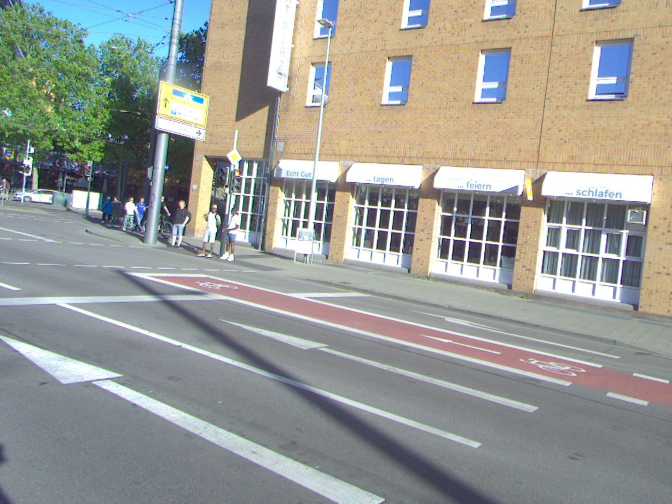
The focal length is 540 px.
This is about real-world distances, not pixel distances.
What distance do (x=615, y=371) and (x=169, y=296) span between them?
25.2 feet

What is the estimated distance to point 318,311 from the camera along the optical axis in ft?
34.4

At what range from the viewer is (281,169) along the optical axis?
2315 centimetres

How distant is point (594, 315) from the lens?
46.6 ft

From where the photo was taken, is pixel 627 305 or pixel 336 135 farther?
pixel 336 135

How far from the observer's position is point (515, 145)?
1708 cm

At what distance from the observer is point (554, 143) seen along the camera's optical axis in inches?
641

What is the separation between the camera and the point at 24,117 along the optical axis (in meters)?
56.9

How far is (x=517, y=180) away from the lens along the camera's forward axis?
16.7 m

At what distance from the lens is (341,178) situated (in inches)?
849

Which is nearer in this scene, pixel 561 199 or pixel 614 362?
pixel 614 362

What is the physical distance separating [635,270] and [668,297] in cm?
124

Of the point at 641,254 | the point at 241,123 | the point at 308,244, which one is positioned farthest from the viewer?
the point at 241,123

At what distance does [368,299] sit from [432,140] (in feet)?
25.3

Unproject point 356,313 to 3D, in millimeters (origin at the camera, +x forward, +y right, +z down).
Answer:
(10881, 429, 1185)

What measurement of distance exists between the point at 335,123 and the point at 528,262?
971 centimetres

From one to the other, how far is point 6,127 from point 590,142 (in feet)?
199

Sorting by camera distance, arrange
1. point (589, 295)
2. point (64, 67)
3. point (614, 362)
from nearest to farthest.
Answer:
point (614, 362)
point (589, 295)
point (64, 67)

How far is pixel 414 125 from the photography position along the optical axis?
19542 mm

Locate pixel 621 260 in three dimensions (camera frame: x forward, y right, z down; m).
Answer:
(15.07, 8.44, 0.26)

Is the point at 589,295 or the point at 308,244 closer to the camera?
the point at 589,295

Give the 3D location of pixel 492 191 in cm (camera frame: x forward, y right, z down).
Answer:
(1714, 513, -190)

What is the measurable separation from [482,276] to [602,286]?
3931mm
